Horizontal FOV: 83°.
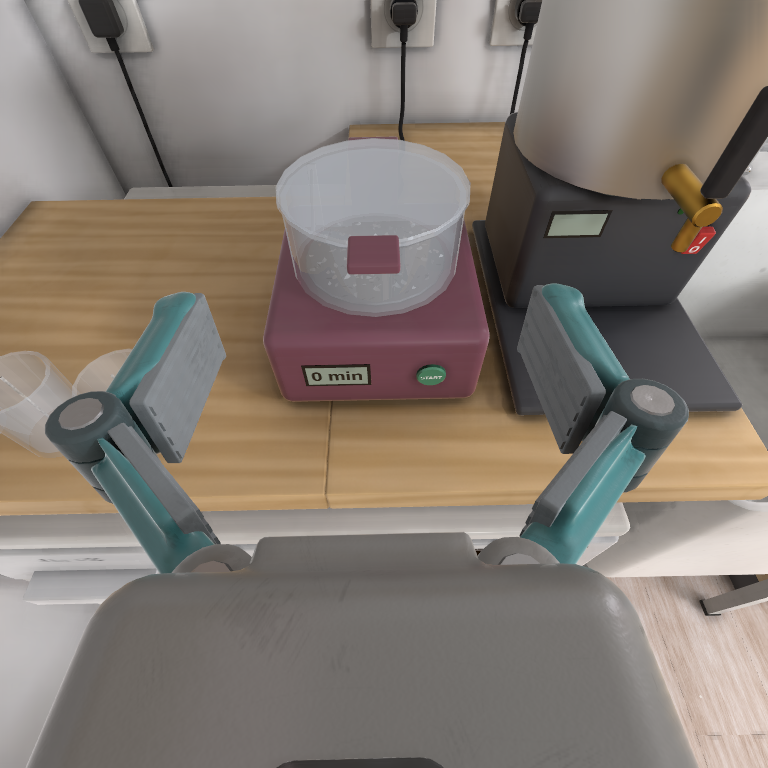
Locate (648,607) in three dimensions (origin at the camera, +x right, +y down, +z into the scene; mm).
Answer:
(665, 562, 1080)

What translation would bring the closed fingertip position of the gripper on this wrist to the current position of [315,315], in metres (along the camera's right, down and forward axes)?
(-0.044, -0.028, 0.169)

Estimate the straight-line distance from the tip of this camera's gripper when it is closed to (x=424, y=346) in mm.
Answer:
166

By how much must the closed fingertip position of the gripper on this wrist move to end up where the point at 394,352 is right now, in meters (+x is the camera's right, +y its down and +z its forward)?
(0.012, -0.002, 0.166)

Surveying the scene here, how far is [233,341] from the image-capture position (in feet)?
1.32

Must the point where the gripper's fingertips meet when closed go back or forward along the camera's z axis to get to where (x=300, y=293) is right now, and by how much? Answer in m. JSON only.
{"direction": "forward", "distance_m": 0.182}

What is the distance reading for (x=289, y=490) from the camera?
31.5cm

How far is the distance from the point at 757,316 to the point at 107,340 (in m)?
1.08

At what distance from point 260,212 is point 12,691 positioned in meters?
0.64

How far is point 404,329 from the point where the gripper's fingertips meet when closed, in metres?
0.16

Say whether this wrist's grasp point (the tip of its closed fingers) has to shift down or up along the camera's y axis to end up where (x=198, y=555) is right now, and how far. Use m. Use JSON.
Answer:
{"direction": "down", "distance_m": 0.048}

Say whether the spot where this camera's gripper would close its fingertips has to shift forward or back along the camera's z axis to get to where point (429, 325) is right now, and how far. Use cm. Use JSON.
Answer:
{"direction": "forward", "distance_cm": 16.2}

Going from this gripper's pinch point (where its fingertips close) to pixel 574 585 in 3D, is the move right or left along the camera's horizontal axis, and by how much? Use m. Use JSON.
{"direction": "right", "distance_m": 0.028}

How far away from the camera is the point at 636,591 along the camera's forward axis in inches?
43.40

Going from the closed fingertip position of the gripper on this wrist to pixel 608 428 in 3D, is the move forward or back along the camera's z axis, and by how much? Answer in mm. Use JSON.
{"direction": "back", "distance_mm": 47}

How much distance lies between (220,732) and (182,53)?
779mm

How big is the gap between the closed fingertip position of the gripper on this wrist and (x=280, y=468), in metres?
0.22

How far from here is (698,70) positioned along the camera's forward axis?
0.24 m

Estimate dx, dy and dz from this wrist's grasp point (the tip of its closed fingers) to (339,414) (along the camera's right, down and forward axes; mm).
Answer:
(-32, 45, 219)

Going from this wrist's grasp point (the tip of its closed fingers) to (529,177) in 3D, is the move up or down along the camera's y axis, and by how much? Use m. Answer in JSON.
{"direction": "up", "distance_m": 0.140}
